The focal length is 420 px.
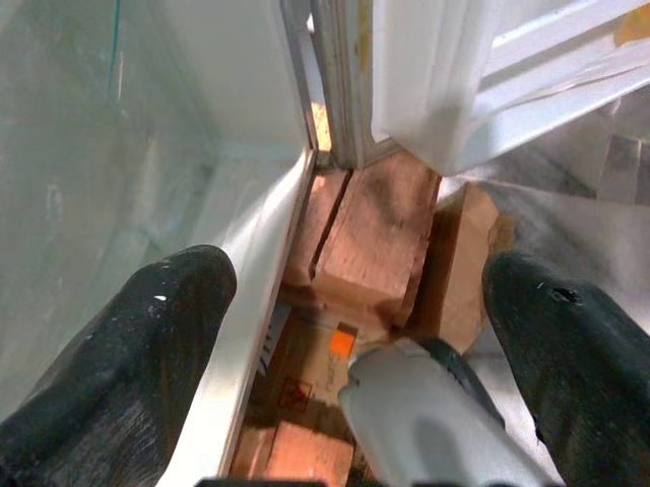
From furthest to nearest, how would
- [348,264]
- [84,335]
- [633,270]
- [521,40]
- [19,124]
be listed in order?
[633,270] > [348,264] > [521,40] > [19,124] > [84,335]

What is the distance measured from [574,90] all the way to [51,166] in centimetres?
38.0

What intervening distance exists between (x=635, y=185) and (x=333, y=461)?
64.9 centimetres

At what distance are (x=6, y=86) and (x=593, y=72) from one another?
39.4 centimetres

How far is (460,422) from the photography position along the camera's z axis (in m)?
0.209

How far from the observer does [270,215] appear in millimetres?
394

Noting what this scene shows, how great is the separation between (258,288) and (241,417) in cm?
10.7

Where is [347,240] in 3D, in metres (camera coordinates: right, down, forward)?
(0.020, -0.004, 0.439)

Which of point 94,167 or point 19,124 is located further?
point 94,167

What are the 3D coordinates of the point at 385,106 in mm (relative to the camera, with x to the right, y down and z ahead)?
(47, -115, 339)

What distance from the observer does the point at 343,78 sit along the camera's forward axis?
31.8 centimetres

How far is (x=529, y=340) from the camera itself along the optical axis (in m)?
0.082

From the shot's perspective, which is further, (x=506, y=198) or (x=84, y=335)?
(x=506, y=198)

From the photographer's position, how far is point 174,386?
0.072m

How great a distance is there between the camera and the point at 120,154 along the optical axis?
11.35 inches

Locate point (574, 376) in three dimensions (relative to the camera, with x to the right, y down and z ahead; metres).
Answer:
(0.041, 0.022, 0.069)

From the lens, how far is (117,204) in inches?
11.71

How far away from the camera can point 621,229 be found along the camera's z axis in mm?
649

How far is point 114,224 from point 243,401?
0.561 feet

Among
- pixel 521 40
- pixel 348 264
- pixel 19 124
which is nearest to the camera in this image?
pixel 19 124

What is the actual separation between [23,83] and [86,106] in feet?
0.153

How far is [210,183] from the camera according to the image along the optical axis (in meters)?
0.411

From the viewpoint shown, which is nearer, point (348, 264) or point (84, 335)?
point (84, 335)
